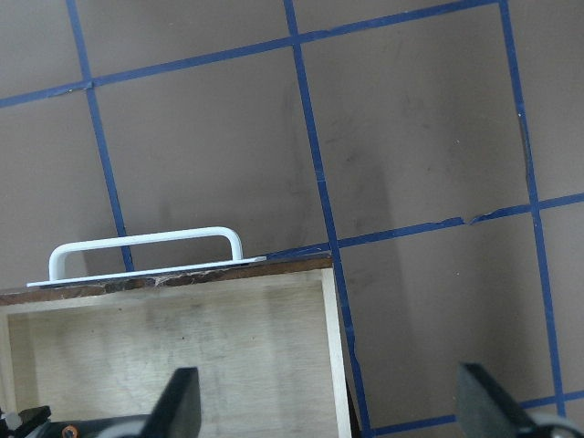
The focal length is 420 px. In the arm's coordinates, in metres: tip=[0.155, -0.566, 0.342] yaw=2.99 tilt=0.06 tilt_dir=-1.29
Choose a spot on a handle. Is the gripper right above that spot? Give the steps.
Handle: pixel (61, 251)
Where the gripper would land: (315, 281)
Gap right in the picture ≈ -0.220 m
Gap up in the picture ≈ 0.027 m
Picture right, in the arm's axes = (cos(yaw), sin(yaw)) = (cos(2.99), sin(2.99)) = (-0.989, 0.151)
Picture up, in the arm's axes = (-sin(yaw), cos(yaw)) = (-0.151, -0.989)
Move = gap right × picture right + gap up × picture up = -0.220 × (-0.989, 0.151) + 0.027 × (-0.151, -0.989) = (0.214, -0.060) m
Target = tip + move = (0.155, -0.566) + (0.214, -0.060) = (0.369, -0.626) m
Distance to move = √(0.214² + (-0.060)²) = 0.222 m
Lined up (within 0.02 m)? 0.222 ≥ 0.02, so no
